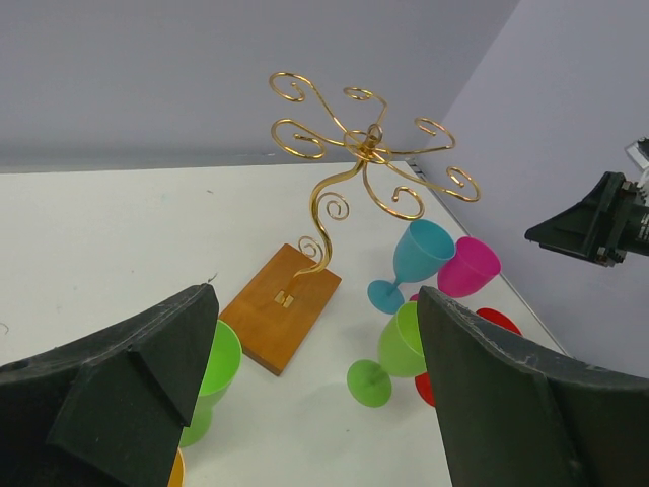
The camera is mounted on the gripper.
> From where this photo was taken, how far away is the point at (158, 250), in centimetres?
About 62.4 centimetres.
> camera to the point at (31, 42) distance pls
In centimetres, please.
Looks like 53.6 centimetres.
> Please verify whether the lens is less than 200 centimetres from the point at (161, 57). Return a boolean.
true
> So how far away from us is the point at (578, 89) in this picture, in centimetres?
Roughly 78.6 centimetres.
